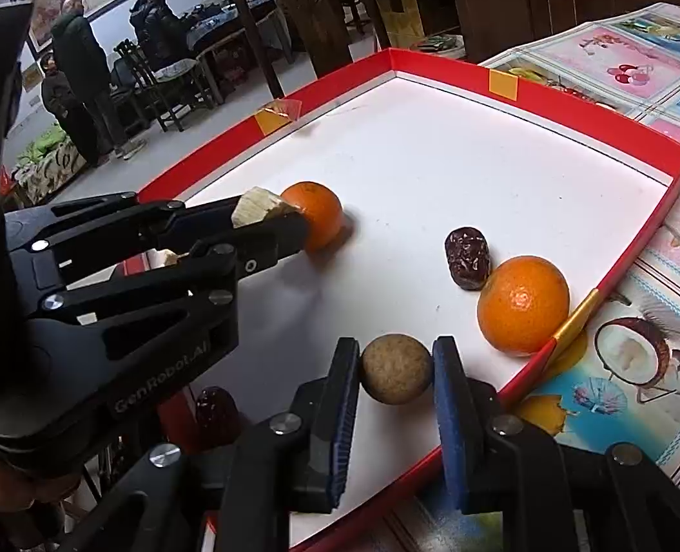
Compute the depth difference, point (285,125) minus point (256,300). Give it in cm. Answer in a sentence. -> Point (285,125) sits 10.1cm further back.
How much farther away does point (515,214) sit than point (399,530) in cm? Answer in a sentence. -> I'd say 6.5cm.
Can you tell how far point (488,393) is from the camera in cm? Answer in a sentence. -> Point (488,393) sits about 9.0cm away.
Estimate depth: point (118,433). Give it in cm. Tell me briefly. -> Estimated at 8.2cm.
